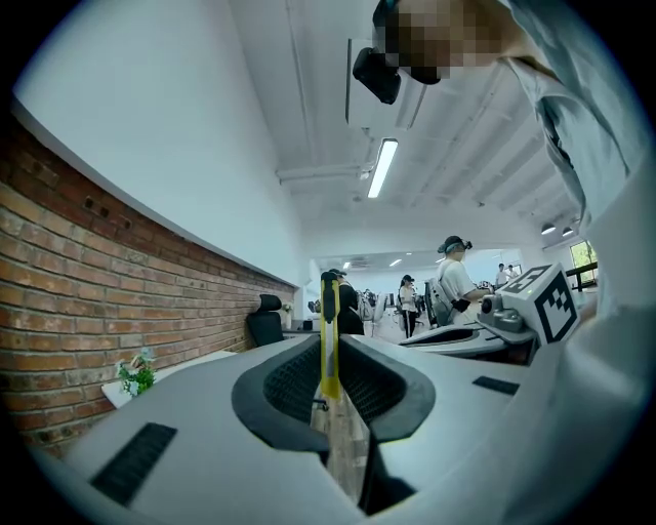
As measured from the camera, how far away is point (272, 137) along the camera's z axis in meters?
1.815

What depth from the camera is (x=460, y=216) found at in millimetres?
3853

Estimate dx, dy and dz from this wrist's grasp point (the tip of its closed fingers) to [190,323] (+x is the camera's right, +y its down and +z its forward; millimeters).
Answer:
(-838, 316, 587)

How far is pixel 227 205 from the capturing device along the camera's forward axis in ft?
3.148

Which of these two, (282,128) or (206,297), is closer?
(206,297)

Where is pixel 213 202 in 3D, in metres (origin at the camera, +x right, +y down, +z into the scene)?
(-0.737, -0.377, 0.812)

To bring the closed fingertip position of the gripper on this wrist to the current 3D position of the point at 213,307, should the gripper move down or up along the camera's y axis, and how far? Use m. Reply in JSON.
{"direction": "down", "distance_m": 0.274}

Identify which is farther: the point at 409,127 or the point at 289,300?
the point at 289,300

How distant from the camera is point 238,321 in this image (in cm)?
121.8

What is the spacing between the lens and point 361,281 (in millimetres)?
5059

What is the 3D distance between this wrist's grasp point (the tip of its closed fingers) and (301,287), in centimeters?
361.2

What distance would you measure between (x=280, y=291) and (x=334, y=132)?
2687 millimetres

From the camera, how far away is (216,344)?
0.896m

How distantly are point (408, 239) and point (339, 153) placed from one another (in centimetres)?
274.6

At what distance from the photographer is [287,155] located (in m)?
2.258

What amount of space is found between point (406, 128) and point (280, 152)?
1.914 metres

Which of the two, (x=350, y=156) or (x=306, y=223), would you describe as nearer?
(x=350, y=156)

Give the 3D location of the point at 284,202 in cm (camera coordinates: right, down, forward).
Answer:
(-78.4, -103.0, 252.5)

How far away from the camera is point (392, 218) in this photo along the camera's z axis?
12.751 ft

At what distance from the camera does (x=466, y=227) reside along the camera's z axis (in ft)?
12.481

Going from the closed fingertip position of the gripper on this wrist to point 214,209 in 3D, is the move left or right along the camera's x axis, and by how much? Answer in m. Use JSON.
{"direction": "left", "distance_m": 0.743}

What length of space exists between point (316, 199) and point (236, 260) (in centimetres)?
270.1

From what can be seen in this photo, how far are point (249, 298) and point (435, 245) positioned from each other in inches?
176.92

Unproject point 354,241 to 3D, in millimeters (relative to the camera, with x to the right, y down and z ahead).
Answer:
(619, -510, 3838)

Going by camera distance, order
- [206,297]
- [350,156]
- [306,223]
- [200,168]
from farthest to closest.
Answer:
[306,223], [350,156], [206,297], [200,168]

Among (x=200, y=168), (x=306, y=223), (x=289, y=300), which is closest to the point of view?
(x=200, y=168)

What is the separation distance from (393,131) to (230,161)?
6.019ft
